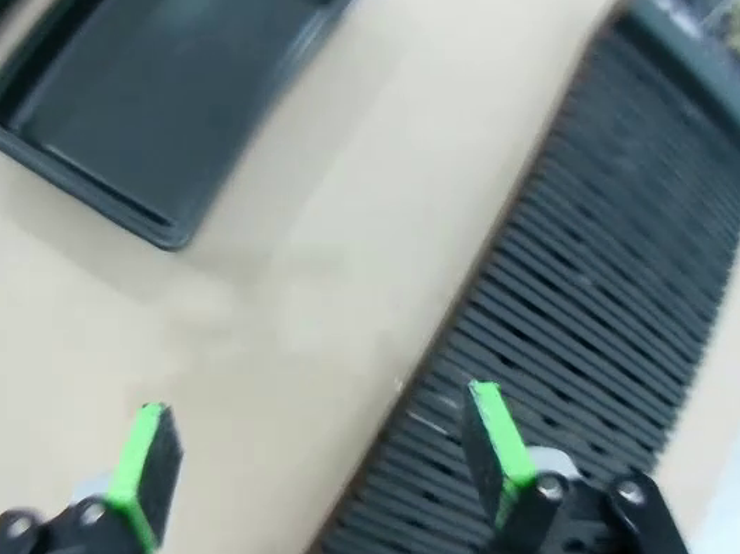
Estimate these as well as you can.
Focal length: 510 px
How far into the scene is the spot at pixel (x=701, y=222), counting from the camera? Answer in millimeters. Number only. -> 296
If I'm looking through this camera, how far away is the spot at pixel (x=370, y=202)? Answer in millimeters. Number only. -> 264
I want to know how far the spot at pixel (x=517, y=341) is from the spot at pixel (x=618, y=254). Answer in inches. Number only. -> 3.4
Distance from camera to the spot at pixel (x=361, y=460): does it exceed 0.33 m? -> no
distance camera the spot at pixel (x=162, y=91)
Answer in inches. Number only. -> 9.4
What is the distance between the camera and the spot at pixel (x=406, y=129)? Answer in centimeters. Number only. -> 27.0
